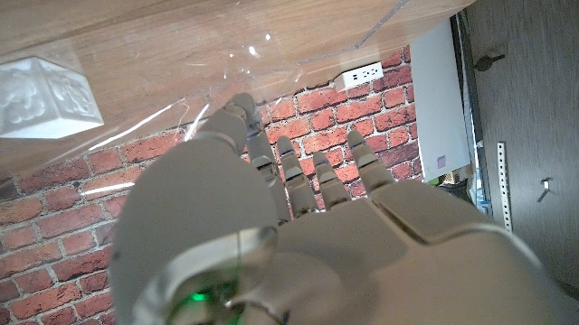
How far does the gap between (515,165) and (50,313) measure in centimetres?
245.3

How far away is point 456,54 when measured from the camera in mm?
1468

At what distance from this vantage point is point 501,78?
129.2 centimetres

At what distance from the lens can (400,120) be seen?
77.8 centimetres

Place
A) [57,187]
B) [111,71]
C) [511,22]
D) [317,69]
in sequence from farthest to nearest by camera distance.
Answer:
[511,22] > [57,187] > [317,69] > [111,71]

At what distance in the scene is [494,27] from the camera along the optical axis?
1.25 metres

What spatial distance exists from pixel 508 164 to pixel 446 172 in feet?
1.12

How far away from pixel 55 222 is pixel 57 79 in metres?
0.67

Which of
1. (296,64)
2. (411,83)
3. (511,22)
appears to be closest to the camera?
(296,64)

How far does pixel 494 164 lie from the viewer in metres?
1.47

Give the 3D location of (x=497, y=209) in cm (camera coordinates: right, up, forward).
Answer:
(162.2, -29.3, 154.0)

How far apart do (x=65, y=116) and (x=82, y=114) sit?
1.7cm

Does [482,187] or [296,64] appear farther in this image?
[482,187]

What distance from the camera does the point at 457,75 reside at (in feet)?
4.91

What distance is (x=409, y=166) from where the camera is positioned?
811 millimetres

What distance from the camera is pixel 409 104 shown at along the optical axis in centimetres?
77.7

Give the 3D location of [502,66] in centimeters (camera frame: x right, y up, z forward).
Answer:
(136.9, 59.1, 126.8)

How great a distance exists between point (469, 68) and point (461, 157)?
0.61m

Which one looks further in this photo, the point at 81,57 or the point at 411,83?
the point at 411,83

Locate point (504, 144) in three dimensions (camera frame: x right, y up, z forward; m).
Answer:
(1.506, 0.148, 1.382)

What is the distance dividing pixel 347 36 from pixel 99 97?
40.3cm

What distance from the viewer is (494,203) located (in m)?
1.54

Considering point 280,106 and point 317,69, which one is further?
point 280,106
